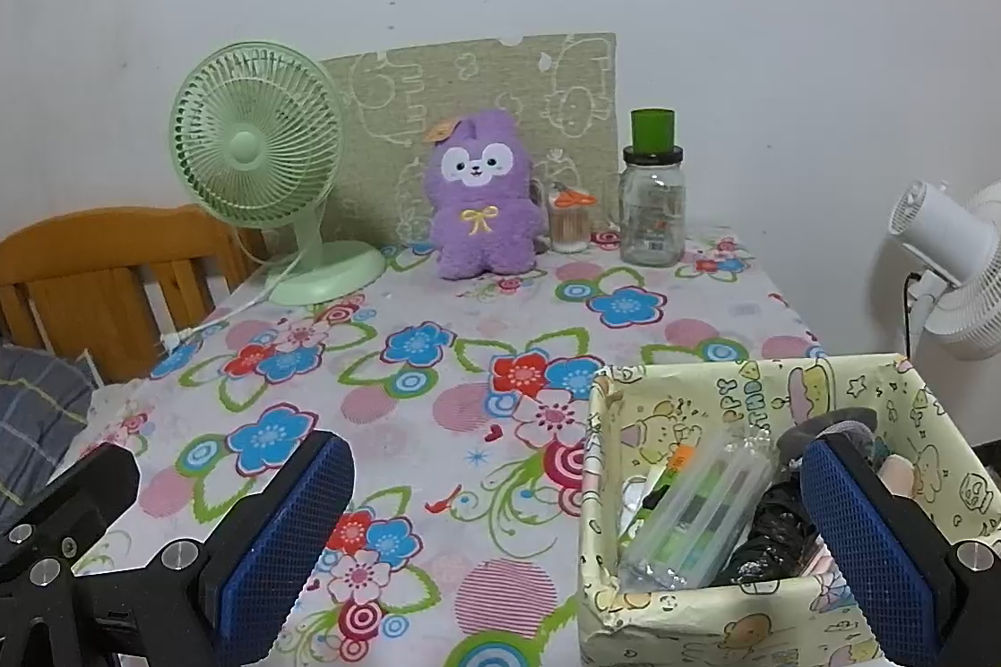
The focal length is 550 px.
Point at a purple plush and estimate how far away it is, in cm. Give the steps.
Location: (487, 223)
Endpoints: (430, 200), (529, 189)
Size in the image = √((529 - 430)² + (200 - 189)²) = 100 px
Real size ≈ 12.6 cm
Depth = focal length × real size / size in the image = 550 × 12.6 / 100 = 69.3 cm
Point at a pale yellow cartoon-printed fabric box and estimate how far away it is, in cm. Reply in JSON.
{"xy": [721, 636], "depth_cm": 17.1}
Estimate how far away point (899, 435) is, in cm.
28.1
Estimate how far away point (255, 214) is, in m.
0.552
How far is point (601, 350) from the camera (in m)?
0.512
